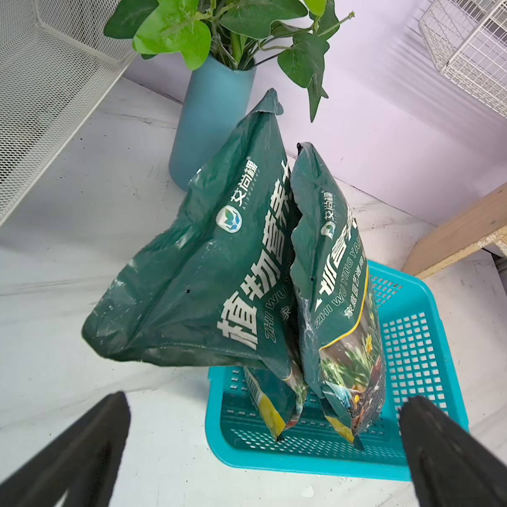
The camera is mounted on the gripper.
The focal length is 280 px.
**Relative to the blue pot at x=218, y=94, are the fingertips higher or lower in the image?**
lower

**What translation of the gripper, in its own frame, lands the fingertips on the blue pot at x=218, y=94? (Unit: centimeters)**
6.6cm to the left, 9.1cm up and 33.3cm forward

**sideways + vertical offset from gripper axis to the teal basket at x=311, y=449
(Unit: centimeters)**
4.2cm to the right and 22.8cm down

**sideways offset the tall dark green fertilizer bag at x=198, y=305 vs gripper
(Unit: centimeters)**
4.2cm to the left

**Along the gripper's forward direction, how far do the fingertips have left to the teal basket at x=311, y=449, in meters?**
about 0.118m

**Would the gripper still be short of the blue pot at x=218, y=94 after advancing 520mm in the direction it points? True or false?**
false

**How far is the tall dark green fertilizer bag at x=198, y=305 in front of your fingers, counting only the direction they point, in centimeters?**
about 6.9cm

